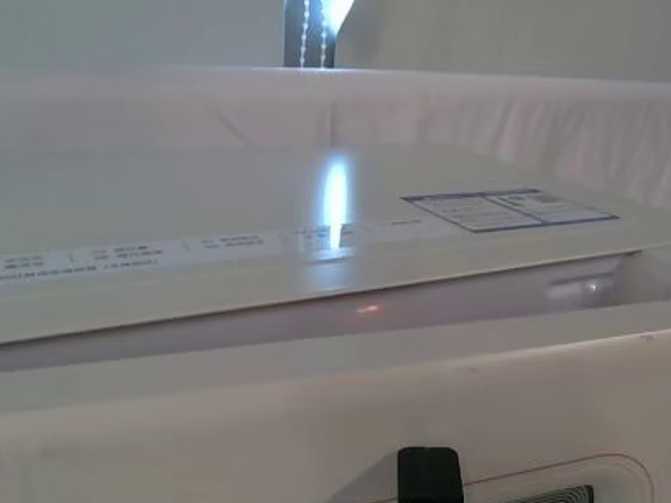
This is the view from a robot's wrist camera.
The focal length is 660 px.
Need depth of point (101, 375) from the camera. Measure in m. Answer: Estimated at 0.168 m.
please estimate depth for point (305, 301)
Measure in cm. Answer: It's 20.6 cm away.
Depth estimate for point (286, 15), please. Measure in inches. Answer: 29.4 in from the camera.
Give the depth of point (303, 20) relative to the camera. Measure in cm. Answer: Depth: 75.5 cm.
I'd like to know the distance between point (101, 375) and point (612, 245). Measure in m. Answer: Around 0.205 m.
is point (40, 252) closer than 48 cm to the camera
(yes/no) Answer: yes
